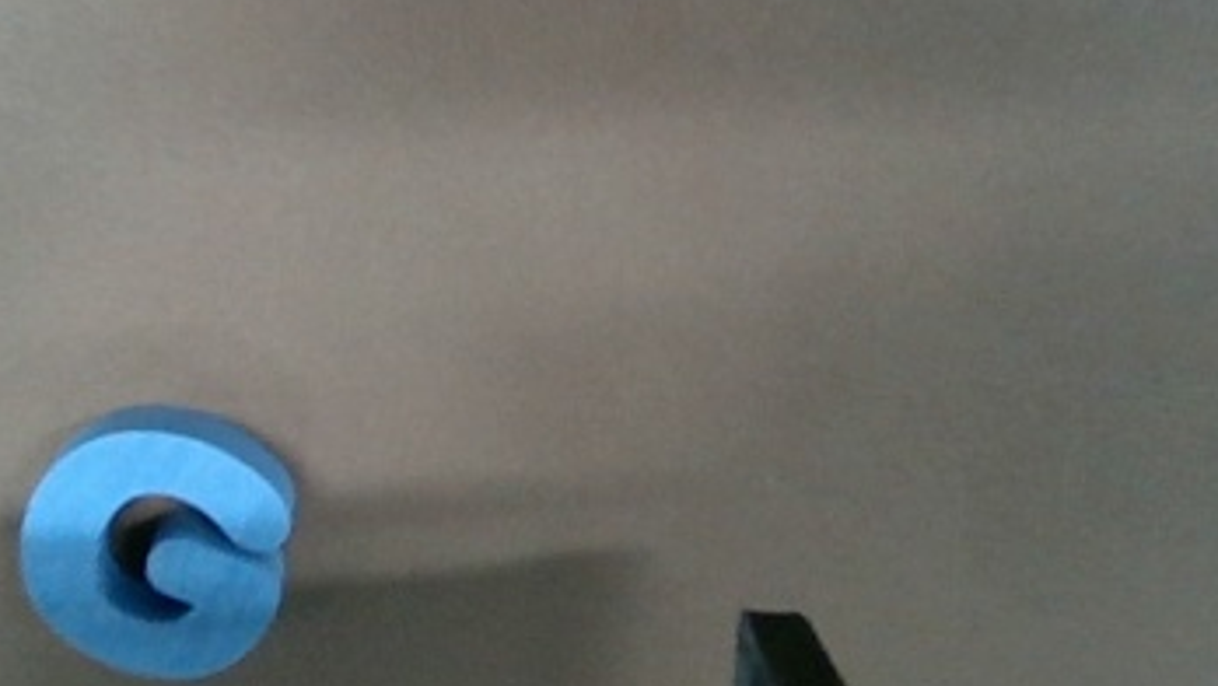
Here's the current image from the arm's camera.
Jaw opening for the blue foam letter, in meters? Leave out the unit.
0.030
